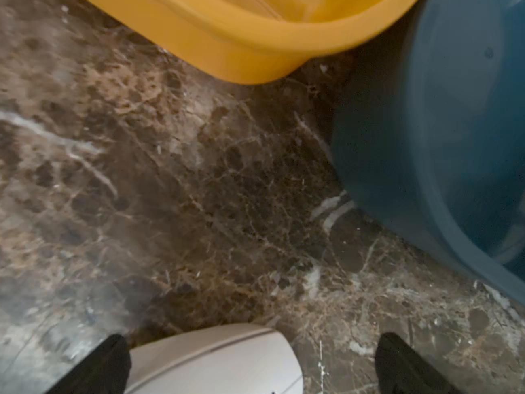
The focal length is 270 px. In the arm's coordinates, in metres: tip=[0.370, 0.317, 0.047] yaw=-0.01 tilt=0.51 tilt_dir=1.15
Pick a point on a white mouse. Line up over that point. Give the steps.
White mouse: at (201, 385)
Going straight down, the gripper lands at: (237, 307)
Offset right in the picture: about -0.017 m
Offset up in the picture: about -0.016 m
Picture right, in the arm's axes = (cos(yaw), sin(yaw)) = (cos(-0.01), sin(-0.01)) = (1.000, -0.010)
Picture up, in the arm's axes = (-sin(yaw), cos(yaw)) = (0.010, 1.000)
Move = offset right * picture right + offset up * picture up = -0.017 * (1.000, -0.010) + (-0.016) * (0.010, 1.000) = (-0.017, -0.016) m
Goal = tip + move = (0.370, 0.317) + (-0.017, -0.016) = (0.353, 0.301) m
Length of the move = sqrt((-0.017)^2 + (-0.016)^2) = 0.023 m
Lined up to begin with (within 0.02 m)? 0.023 >= 0.02, so no
